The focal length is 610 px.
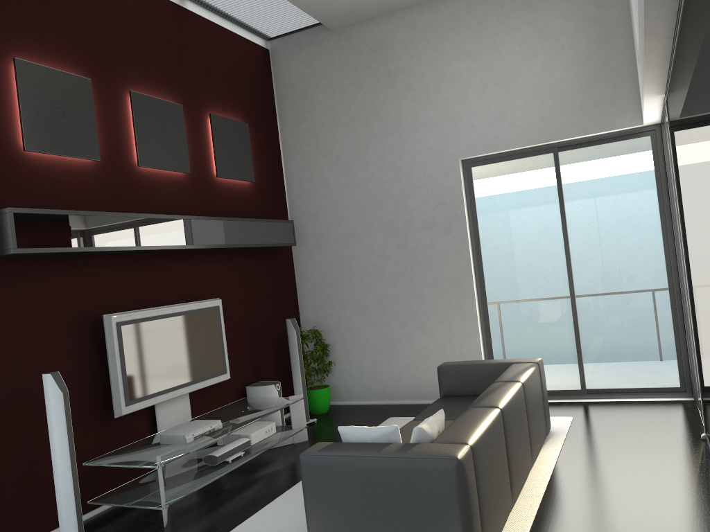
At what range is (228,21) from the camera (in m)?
7.00

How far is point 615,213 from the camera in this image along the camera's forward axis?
6.24 metres

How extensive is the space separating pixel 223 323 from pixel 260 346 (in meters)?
0.94

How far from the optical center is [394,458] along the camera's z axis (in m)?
3.11

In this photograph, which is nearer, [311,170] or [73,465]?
[73,465]

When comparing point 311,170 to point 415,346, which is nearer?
point 415,346

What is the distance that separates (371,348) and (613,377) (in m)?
2.66

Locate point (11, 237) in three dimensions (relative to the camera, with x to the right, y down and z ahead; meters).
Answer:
(-2.23, -0.18, 3.98)

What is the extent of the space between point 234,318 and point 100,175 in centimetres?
211

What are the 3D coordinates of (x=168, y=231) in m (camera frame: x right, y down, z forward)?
(-1.61, -0.30, 5.32)

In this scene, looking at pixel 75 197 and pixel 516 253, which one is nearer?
pixel 75 197

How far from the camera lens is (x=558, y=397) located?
6533 mm

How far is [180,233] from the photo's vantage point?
5.46 meters

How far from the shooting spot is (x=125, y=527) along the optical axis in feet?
14.2

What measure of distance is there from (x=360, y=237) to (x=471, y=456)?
4423 millimetres

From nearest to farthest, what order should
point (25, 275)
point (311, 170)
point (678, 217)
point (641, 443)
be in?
point (25, 275) < point (641, 443) < point (678, 217) < point (311, 170)

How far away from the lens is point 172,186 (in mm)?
5860

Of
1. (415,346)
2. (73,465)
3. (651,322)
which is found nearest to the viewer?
(73,465)

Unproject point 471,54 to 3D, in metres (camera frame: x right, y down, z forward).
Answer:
(1.26, -2.30, 6.67)

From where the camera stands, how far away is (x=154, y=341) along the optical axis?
204 inches

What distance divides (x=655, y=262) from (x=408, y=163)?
2786 millimetres

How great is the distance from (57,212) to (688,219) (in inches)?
167

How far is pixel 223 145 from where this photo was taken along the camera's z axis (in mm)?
6574
